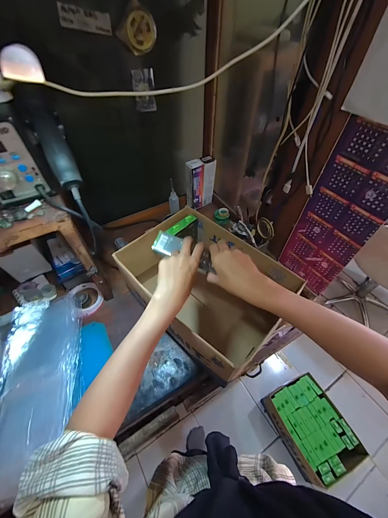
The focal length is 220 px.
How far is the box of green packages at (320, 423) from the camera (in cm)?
99.5
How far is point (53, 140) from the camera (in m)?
0.34
